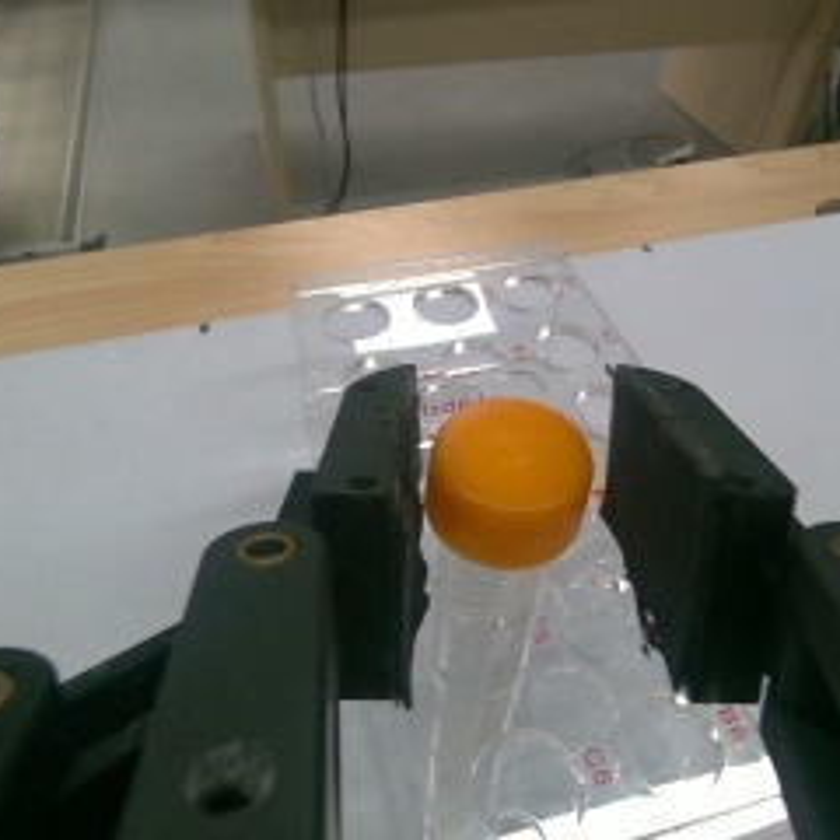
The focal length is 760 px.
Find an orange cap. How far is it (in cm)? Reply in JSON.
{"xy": [509, 481], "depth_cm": 8.0}
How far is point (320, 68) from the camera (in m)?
1.351
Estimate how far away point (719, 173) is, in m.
0.447
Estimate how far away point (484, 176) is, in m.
1.818
